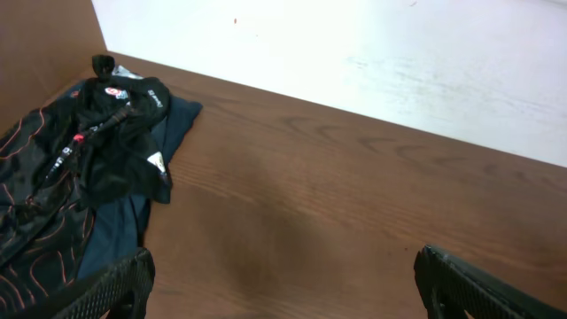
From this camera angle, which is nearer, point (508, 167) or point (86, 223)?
point (86, 223)

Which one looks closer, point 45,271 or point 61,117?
point 45,271

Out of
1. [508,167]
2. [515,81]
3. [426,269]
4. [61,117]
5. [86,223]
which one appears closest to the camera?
[426,269]

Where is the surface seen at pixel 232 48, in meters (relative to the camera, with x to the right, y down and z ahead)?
(-0.133, -0.278, 0.717)

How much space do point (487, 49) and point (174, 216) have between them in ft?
2.367

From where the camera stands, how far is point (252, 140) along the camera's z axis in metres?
0.661

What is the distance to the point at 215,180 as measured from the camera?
574 mm

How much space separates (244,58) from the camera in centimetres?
73.0

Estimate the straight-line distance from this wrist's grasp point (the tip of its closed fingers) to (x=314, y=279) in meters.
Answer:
0.423

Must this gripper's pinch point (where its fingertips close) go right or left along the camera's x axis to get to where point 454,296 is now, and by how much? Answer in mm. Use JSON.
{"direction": "right", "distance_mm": 46}

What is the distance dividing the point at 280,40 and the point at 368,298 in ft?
1.874

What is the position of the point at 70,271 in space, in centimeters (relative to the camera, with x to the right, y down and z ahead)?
(-30.3, 15.8, 40.0)

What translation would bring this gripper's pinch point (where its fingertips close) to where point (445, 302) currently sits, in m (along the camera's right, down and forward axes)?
(0.047, 0.008, -0.013)

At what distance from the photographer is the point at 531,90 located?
0.656 meters

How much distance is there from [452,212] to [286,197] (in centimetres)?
36.6

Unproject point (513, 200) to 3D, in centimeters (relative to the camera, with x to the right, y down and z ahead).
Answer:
(54.0, 9.8, 67.6)

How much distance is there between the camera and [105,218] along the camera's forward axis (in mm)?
451

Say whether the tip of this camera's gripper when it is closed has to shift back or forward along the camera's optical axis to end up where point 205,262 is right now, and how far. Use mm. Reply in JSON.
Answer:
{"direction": "forward", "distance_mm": 374}

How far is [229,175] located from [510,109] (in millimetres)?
691

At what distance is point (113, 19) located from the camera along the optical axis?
71.8 centimetres

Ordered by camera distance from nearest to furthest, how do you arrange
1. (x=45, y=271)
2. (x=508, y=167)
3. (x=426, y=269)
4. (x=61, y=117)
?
(x=426, y=269) < (x=45, y=271) < (x=61, y=117) < (x=508, y=167)

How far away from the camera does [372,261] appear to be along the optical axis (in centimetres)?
51.9

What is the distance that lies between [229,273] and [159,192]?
192 mm

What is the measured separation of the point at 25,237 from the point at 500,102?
0.980 meters

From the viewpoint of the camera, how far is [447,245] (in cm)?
56.8

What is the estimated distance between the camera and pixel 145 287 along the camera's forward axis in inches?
3.56

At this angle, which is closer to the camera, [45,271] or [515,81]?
[45,271]
